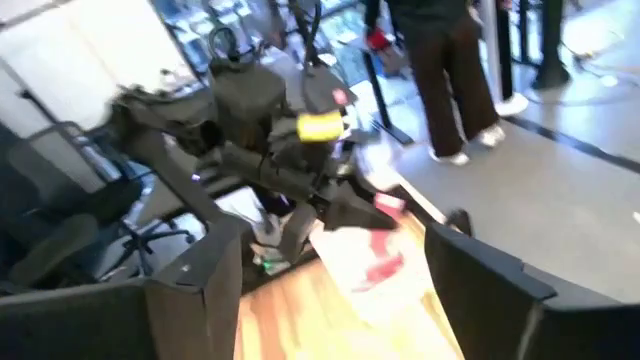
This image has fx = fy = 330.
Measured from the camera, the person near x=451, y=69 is 1.83m away.
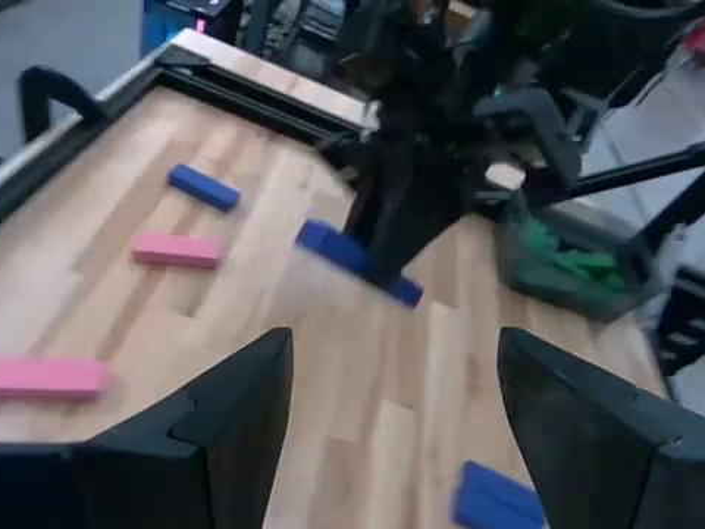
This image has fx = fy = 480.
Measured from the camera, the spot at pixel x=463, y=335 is 0.52m away.
